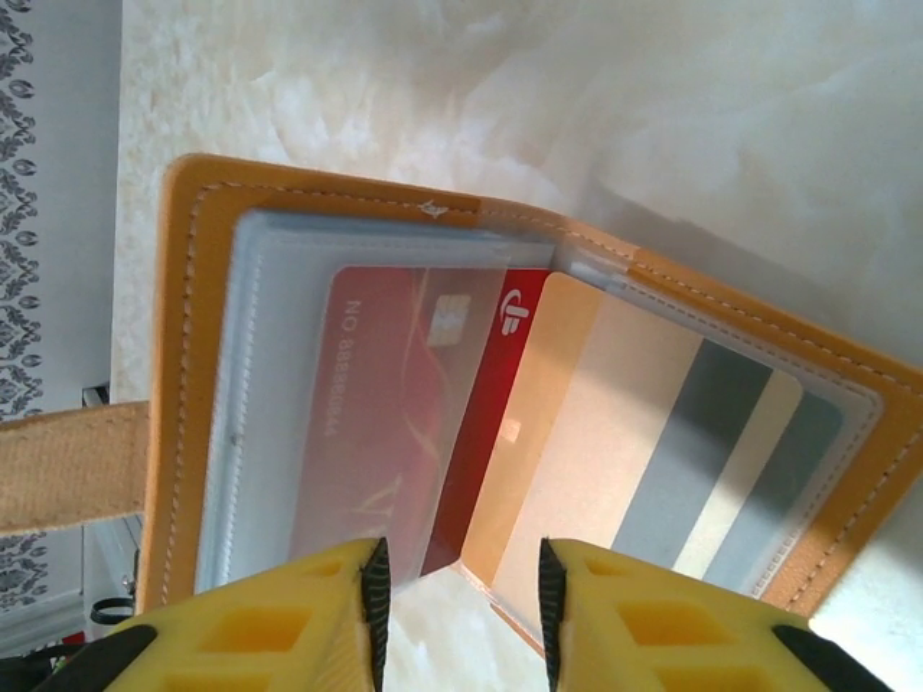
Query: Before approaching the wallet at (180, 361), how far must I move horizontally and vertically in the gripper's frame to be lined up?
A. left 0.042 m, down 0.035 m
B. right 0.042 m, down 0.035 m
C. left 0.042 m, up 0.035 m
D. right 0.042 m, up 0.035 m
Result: C. left 0.042 m, up 0.035 m
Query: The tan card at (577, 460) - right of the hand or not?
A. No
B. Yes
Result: B. Yes
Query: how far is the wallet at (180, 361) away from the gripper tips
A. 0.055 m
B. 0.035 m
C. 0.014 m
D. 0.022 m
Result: A. 0.055 m
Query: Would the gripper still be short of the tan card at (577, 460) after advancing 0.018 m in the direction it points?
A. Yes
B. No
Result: A. Yes
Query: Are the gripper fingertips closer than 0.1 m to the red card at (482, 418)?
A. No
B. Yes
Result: B. Yes
